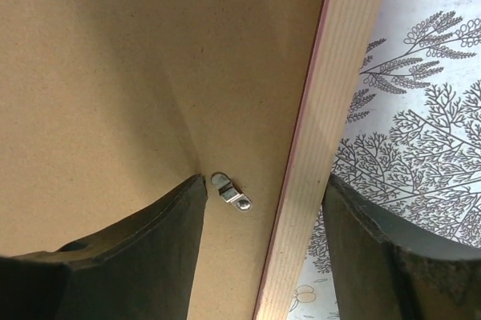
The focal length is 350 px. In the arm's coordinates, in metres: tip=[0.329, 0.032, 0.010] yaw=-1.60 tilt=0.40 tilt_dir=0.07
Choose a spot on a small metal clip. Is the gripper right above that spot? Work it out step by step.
Small metal clip: at (231, 194)
Spot straight below the gripper: (262, 179)
Gap right in the picture ≈ -0.014 m
Gap up in the picture ≈ -0.007 m
Picture right, in the arm's axes = (cos(yaw), sin(yaw)) = (cos(-1.60), sin(-1.60)) = (-0.029, -1.000)
Picture up, in the arm's axes = (-sin(yaw), cos(yaw)) = (1.000, -0.029)
Move = gap right × picture right + gap up × picture up = -0.014 × (-0.029, -1.000) + (-0.007) × (1.000, -0.029) = (-0.007, 0.014) m
Goal = tip + move = (0.329, 0.032) + (-0.007, 0.014) = (0.322, 0.046) m
Distance to move = √((-0.007)² + 0.014²) = 0.016 m
Lined up (within 0.02 m)? 0.016 < 0.02, so yes
